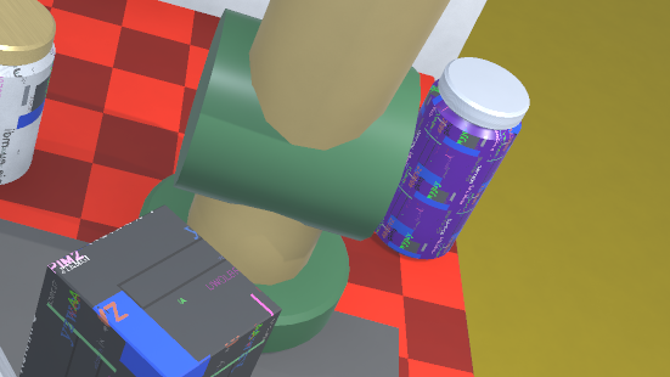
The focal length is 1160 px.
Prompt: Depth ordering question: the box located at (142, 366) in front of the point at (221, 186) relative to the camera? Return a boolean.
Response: true

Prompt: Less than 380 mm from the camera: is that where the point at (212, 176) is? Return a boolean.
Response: false

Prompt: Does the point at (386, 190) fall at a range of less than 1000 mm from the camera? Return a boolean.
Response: true

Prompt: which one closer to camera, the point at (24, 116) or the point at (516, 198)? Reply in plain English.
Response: The nearer one is the point at (24, 116).

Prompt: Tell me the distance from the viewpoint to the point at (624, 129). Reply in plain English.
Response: 2806 mm.

